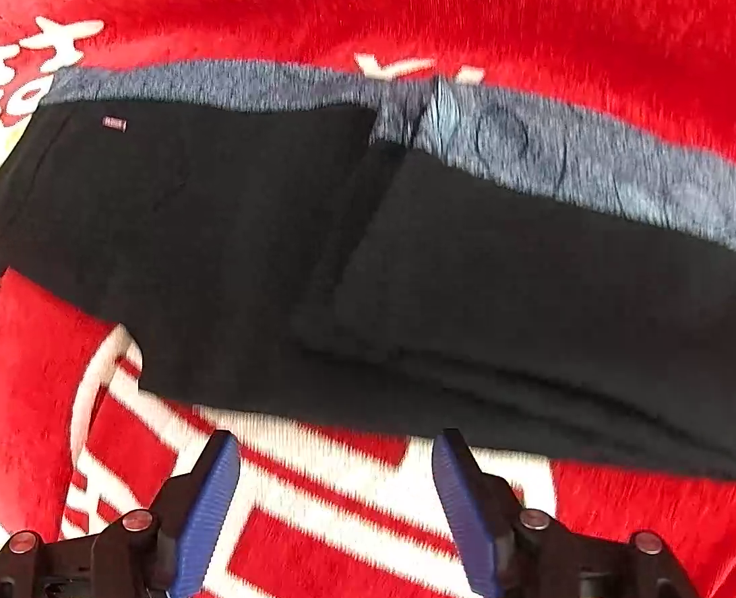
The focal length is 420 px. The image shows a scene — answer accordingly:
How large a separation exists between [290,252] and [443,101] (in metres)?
0.112

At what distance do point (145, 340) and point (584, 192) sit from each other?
0.759 ft

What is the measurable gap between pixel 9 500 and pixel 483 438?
1.101ft

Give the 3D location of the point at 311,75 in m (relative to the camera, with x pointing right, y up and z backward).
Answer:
(-0.033, 0.145, -0.240)

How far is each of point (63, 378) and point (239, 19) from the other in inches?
12.15

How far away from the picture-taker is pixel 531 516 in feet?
0.245

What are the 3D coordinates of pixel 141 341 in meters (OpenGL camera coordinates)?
(-0.118, -0.021, -0.195)

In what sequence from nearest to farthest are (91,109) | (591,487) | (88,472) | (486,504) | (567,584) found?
1. (567,584)
2. (486,504)
3. (591,487)
4. (88,472)
5. (91,109)

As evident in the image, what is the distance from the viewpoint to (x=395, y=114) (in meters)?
0.217

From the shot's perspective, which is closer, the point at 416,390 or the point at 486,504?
the point at 486,504

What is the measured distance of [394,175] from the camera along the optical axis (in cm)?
20.3

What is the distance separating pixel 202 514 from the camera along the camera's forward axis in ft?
0.259

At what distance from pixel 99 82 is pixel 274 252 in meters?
0.276

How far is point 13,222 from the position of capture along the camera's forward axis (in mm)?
248

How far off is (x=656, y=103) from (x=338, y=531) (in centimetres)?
30.4

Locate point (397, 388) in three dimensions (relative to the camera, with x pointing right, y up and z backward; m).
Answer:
(0.013, -0.037, -0.169)

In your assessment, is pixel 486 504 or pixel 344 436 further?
pixel 344 436

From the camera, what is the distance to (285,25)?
0.905 ft

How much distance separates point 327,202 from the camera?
0.203 metres

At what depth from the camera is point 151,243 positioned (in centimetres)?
21.8

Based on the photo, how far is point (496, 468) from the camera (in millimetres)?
157

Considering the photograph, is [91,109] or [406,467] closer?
[406,467]

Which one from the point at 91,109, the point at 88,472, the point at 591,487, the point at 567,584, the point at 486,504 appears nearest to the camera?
the point at 567,584
